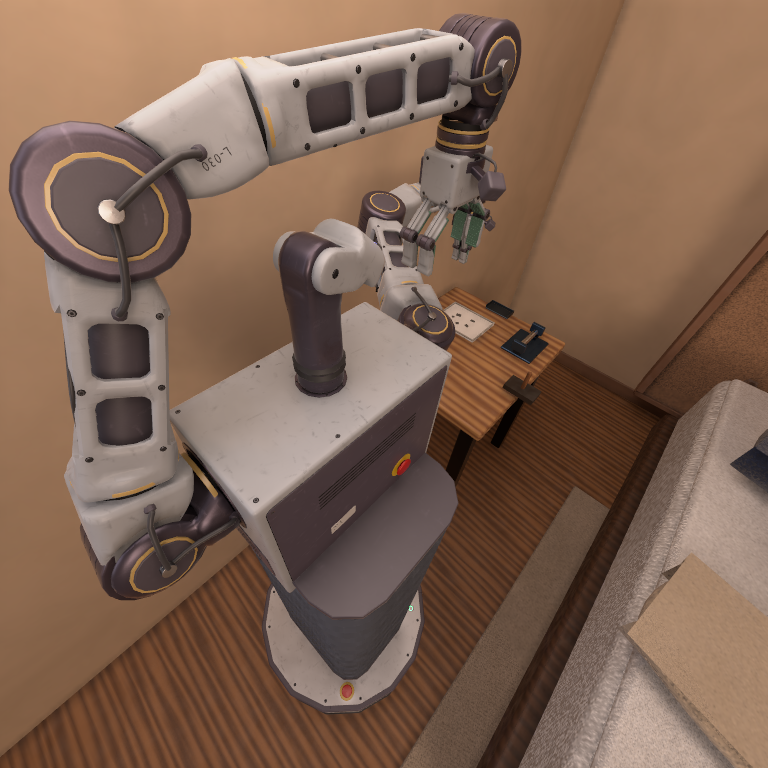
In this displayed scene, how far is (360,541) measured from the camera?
1.957 ft

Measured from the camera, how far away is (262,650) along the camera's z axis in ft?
4.825

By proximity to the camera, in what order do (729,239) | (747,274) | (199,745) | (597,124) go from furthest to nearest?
(597,124)
(729,239)
(747,274)
(199,745)

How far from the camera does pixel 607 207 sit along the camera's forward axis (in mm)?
2034

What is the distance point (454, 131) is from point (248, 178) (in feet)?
0.869

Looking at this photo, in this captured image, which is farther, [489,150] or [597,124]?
[597,124]

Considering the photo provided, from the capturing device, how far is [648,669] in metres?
0.962

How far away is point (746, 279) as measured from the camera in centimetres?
165.0

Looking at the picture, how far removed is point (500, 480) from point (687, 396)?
1148 mm

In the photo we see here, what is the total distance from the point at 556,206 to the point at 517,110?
91.4cm

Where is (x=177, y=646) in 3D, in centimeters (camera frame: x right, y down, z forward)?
(-81.6, 103.7, 146.2)

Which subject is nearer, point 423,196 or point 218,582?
point 423,196

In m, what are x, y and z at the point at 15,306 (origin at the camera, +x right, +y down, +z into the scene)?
(-0.630, -0.133, 0.633)

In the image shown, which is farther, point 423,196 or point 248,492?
point 423,196

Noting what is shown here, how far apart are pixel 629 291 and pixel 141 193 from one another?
8.320 ft

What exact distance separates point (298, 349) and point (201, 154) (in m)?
0.202

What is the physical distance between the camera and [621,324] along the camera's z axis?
2.299 meters

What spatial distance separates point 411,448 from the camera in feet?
2.082

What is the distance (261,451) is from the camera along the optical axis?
1.350ft

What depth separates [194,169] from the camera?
283 millimetres

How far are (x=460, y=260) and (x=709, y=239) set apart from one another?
4.876 feet

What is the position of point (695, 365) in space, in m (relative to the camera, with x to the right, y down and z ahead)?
(1.650, -0.098, 1.960)

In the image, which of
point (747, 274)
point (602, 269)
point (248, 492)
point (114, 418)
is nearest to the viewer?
point (114, 418)
